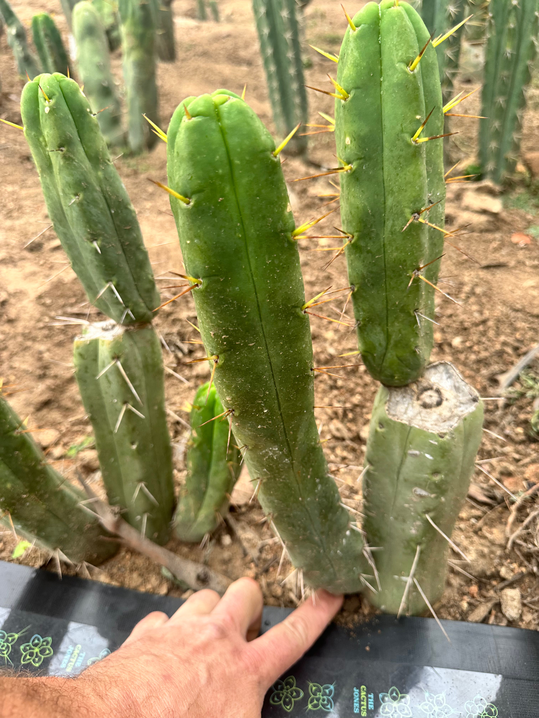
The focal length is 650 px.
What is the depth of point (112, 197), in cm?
37.7
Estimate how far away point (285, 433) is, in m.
0.34
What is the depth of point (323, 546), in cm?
40.1
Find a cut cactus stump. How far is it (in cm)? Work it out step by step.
Pixel: (419, 482)
Edges: (397, 612), (436, 364)
Size in pixels = √((436 − 397)² + (612 − 364)²) = 251 px
True size ≈ 15.0 cm
Depth = focal length × true size ÷ size in pixels = 650 × 15.0 ÷ 251 = 38.8 cm
